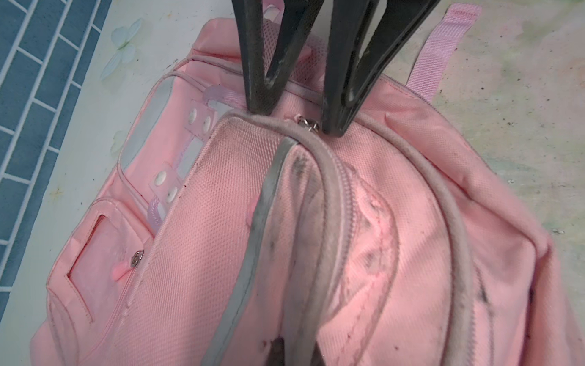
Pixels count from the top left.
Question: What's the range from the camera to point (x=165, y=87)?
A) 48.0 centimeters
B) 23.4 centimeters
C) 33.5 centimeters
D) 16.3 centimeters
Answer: B

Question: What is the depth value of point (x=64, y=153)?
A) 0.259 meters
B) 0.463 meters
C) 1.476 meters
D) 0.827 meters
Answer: B

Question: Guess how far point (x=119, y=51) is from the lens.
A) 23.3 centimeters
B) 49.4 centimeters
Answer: B

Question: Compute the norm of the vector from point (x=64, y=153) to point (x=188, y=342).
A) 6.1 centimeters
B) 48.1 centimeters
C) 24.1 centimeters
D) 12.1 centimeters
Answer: B

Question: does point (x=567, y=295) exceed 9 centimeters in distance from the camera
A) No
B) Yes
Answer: B

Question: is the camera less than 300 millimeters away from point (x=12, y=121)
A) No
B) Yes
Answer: A

